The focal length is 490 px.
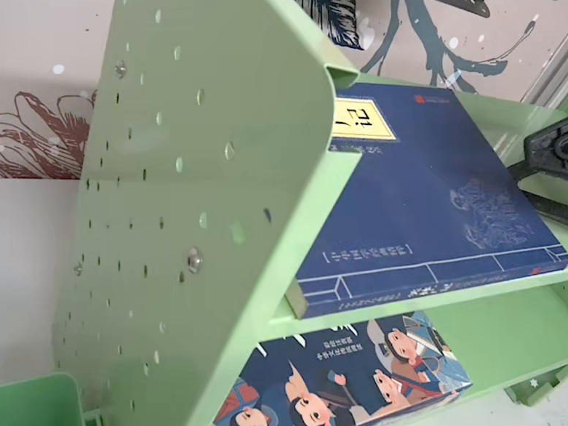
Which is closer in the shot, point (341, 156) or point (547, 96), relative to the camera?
point (341, 156)

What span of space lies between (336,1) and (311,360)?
44.7cm

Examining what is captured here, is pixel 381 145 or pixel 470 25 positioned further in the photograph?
pixel 470 25

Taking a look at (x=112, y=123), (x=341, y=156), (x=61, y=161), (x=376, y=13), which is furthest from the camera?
(x=376, y=13)

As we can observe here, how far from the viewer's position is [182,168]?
19.5 centimetres

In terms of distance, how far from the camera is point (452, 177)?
271 millimetres

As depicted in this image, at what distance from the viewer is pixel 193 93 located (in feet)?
0.611

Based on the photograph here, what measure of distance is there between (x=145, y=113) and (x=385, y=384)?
0.752ft

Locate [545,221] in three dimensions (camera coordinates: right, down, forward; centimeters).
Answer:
(16.1, 0.4, 30.2)

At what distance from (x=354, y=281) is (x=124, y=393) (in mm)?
147

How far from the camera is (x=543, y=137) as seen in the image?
0.235m

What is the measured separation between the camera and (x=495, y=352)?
1.478ft

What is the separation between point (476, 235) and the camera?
0.248 m

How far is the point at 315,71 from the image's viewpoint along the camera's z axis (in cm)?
12.5

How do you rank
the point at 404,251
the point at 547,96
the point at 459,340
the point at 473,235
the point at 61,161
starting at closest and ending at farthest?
the point at 404,251 < the point at 473,235 < the point at 459,340 < the point at 61,161 < the point at 547,96

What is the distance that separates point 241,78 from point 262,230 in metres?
0.047

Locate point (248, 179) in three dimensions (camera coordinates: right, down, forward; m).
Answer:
(-0.011, -0.010, 0.152)

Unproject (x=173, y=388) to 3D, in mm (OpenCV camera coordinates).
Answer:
(-45, 67, 204)

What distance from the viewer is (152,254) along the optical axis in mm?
223

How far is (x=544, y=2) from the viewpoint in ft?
2.466

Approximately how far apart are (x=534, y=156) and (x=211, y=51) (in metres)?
0.162

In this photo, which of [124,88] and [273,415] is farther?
[273,415]

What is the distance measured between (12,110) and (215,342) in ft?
1.510
